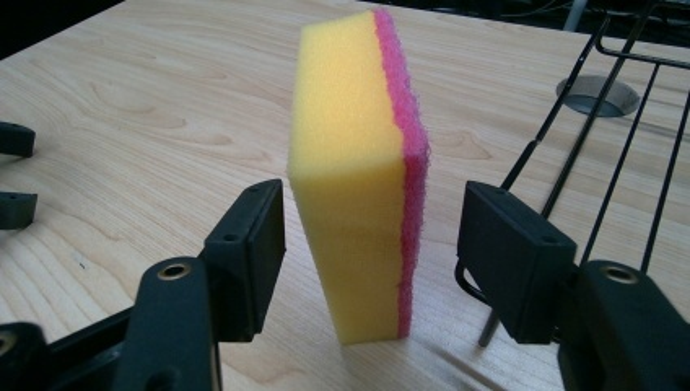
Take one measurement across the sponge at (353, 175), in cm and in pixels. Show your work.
True span ≈ 3.0 cm
Edge pixels: (286, 169), (426, 183)
Span in the image = sqrt((426 - 286)^2 + (183 - 169)^2) = 141 px
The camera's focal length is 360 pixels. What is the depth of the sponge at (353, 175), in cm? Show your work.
Depth = focal length * true span / span in the image = 360 * 3.0 / 141 = 7.7 cm
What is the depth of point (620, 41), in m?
0.28
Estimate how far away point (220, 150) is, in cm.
24.7
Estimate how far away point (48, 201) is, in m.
0.23
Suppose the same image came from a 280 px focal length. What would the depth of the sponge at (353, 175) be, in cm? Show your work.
Depth = focal length * true span / span in the image = 280 * 3.0 / 141 = 6.0 cm
